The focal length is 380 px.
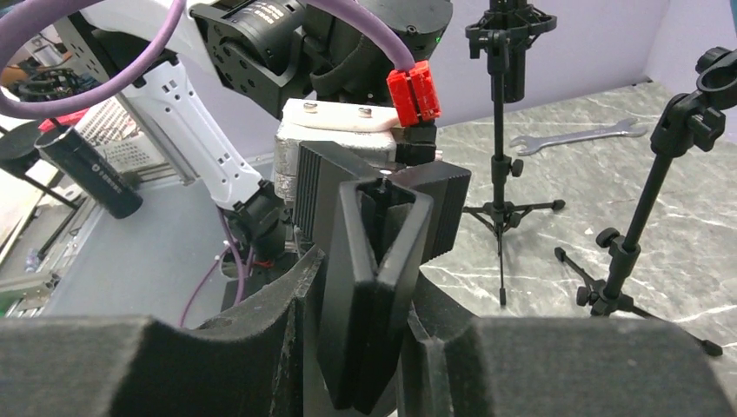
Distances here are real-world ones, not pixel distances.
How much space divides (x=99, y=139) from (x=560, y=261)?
105.4 cm

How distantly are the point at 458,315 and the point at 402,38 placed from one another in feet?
0.454

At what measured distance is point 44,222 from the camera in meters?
2.318

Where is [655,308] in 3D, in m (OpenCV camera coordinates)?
(0.336, 0.122, 0.447)

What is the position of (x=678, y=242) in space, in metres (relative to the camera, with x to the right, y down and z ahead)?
(0.404, 0.048, 0.498)

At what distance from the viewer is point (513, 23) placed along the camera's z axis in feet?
1.282

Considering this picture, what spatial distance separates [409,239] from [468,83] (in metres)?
0.750

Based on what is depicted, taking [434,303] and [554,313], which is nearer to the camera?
[434,303]

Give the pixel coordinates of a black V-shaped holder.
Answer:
[374,260]

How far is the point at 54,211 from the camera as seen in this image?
2.385 m

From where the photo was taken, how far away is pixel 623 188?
57.7cm

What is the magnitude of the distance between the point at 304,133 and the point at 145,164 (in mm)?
996

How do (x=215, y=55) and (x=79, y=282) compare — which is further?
(x=79, y=282)

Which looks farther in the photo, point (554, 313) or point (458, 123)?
point (458, 123)

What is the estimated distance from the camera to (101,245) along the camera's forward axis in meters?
0.778

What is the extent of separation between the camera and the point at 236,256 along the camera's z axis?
0.609 meters

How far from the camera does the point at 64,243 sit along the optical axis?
81.3 centimetres

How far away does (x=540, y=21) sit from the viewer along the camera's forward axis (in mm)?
388
